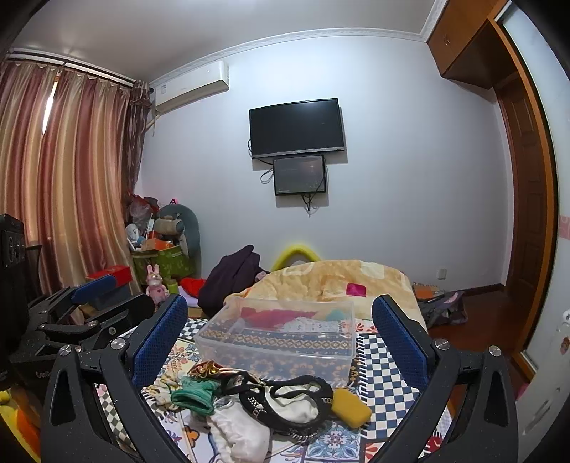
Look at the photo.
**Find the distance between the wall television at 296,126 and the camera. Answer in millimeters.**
Roughly 1545 millimeters

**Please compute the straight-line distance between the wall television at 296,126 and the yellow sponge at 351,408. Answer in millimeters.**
Roughly 1710 millimeters

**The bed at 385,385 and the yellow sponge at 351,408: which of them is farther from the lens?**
The bed

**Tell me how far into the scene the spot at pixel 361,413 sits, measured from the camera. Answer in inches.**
Roughly 7.6 inches

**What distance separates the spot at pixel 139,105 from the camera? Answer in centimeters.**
Roughly 174.3 centimeters

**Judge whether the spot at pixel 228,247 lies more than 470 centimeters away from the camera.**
Nope

